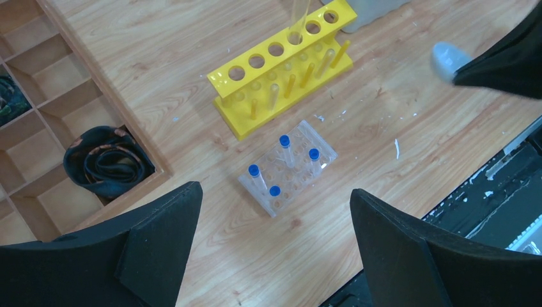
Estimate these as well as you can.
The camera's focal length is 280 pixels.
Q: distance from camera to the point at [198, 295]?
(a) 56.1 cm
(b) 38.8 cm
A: (b)
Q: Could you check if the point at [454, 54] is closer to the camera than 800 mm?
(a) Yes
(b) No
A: (a)
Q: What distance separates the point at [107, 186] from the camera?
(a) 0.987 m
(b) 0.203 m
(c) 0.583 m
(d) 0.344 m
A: (d)
